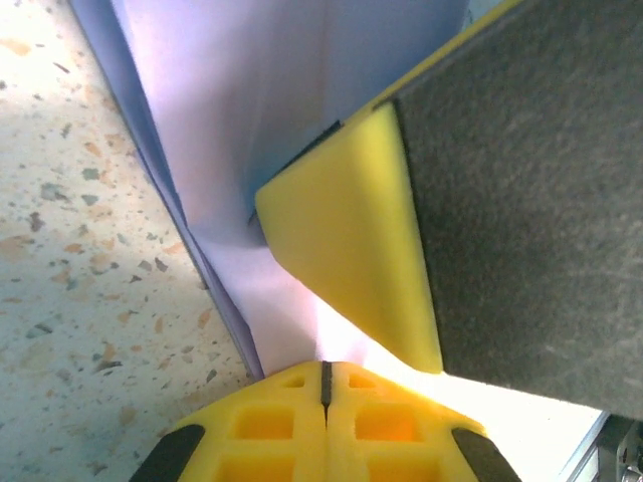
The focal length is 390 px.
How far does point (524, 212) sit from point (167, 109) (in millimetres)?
57

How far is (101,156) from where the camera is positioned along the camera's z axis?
0.062 metres

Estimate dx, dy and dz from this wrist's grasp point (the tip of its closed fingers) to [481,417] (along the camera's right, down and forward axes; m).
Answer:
(0.058, 0.032, 0.052)

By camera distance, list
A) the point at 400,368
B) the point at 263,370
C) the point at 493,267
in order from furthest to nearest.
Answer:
the point at 400,368, the point at 263,370, the point at 493,267

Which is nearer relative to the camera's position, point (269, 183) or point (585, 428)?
point (269, 183)

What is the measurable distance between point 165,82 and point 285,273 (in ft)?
0.143

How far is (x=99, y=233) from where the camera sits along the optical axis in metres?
0.064

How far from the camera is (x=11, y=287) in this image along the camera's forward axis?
0.190 feet

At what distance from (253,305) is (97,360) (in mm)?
30

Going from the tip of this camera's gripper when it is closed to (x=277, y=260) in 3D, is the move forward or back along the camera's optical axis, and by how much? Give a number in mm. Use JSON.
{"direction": "back", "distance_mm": 17}

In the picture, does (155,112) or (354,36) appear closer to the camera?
(155,112)

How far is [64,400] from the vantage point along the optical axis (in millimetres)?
64

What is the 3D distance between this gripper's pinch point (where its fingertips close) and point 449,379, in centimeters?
5.5

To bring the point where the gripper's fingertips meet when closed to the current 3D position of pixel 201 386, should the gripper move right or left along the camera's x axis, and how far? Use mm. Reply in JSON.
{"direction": "left", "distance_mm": 25}

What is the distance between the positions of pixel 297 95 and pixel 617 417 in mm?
275

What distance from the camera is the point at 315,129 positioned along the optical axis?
0.085 metres

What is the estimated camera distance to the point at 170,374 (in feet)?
0.243

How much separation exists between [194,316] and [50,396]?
0.025 metres

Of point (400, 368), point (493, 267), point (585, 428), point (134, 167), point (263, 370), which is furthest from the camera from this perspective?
point (585, 428)

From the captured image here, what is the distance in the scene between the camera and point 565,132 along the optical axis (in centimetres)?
3.8

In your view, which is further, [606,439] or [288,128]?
[606,439]

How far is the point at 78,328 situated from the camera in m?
0.064

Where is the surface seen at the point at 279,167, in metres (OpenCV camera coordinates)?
(-0.009, -0.015, 0.080)

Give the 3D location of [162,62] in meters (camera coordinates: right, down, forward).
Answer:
(-0.027, -0.030, 0.065)

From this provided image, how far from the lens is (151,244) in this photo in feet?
0.225

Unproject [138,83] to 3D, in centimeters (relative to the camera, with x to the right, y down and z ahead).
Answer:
(-3.0, -2.6, 6.3)
